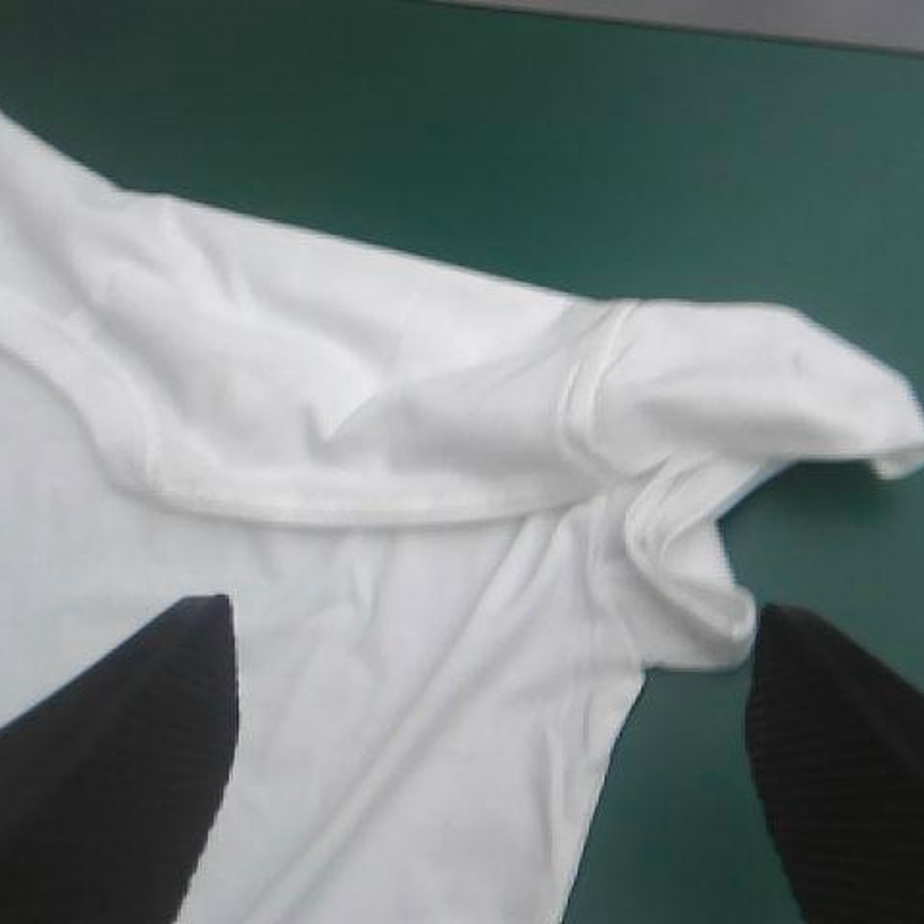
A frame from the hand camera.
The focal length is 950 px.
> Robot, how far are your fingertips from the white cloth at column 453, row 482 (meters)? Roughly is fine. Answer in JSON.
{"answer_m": 0.24}
